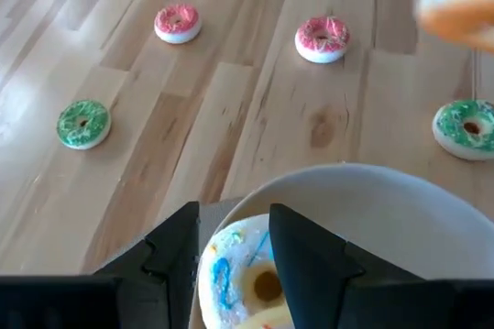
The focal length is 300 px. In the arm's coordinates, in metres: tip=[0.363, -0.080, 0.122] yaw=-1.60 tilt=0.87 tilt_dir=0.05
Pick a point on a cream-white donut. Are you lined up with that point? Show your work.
Cream-white donut: at (240, 289)
Spot straight below the gripper: (242, 257)
Gap right in the picture ~ -0.002 m
Gap up in the picture ~ -0.016 m
Picture right, in the arm's axes = (cos(yaw), sin(yaw)) = (cos(-1.60), sin(-1.60)) = (-0.029, -1.000)
Picture up, in the arm's axes = (-sin(yaw), cos(yaw)) = (1.000, -0.029)
Move = gap right * picture right + gap up * picture up = -0.002 * (-0.029, -1.000) + (-0.016) * (1.000, -0.029) = (-0.016, 0.002) m
Goal = tip + move = (0.363, -0.080) + (-0.016, 0.002) = (0.347, -0.078) m
Distance to move = sqrt((-0.016)**2 + 0.002**2) = 0.016 m
Lined up (within 0.02 m)? 0.016 < 0.02, so yes
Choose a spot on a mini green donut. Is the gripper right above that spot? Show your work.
Mini green donut: at (83, 127)
Spot straight below the gripper: (242, 257)
Gap right in the picture ~ -0.134 m
Gap up in the picture ~ 0.121 m
Picture right, in the arm's axes = (cos(yaw), sin(yaw)) = (cos(-1.60), sin(-1.60)) = (-0.029, -1.000)
Picture up, in the arm's axes = (-sin(yaw), cos(yaw)) = (1.000, -0.029)
Move = gap right * picture right + gap up * picture up = -0.134 * (-0.029, -1.000) + 0.121 * (1.000, -0.029) = (0.125, 0.130) m
Goal = tip + move = (0.363, -0.080) + (0.125, 0.130) = (0.488, 0.050) m
Distance to move = sqrt(0.125**2 + 0.130**2) = 0.180 m
Lined up (within 0.02 m)? 0.180 >= 0.02, so no
